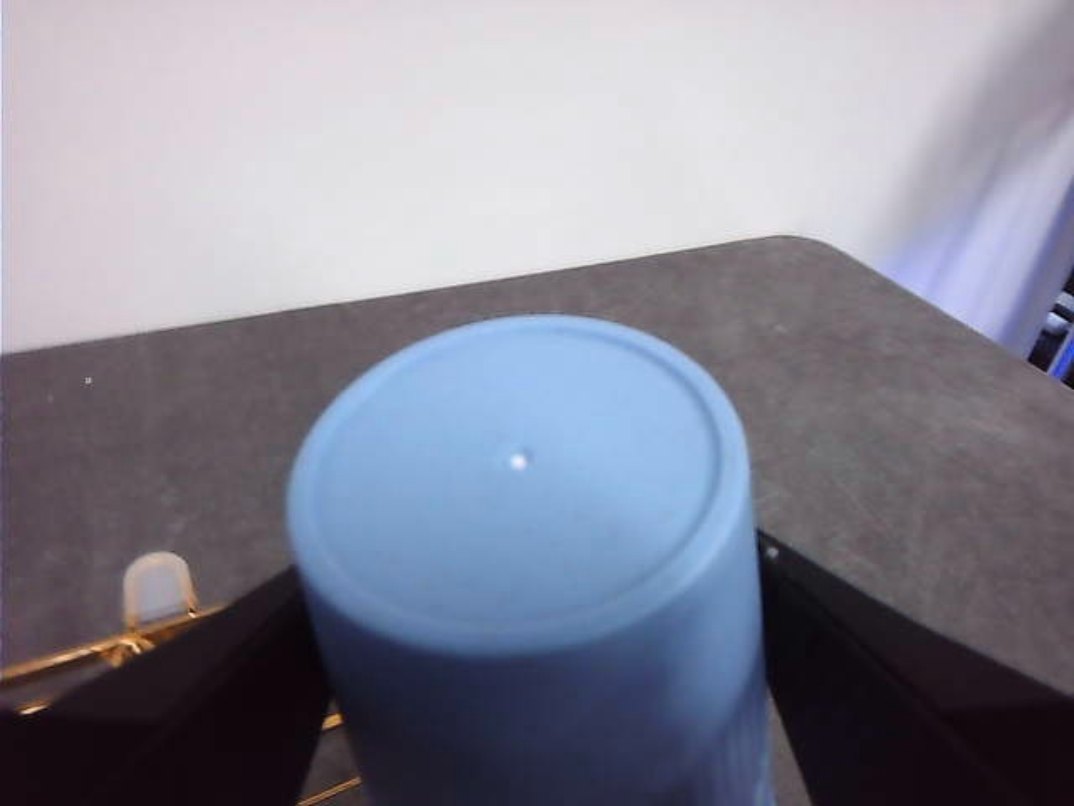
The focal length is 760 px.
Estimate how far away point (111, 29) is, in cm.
48.9
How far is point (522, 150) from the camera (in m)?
0.667
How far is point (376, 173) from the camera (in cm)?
62.0
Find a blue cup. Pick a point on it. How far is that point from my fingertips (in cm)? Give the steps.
Where the fingertips would meet: at (549, 557), depth: about 13.3 cm
Blue cup: at (521, 507), depth: about 8.8 cm
Ahead = object depth - fingertip depth = 8.8 - 13.3 = -4.5 cm
Right of the fingertips: about -0.3 cm
Down from the fingertips: about -1.5 cm
Total distance = sqrt(ahead^2 + right^2 + down^2) = sqrt((-4.5)^2 + (-0.3)^2 + (-1.5)^2) = 4.8 cm
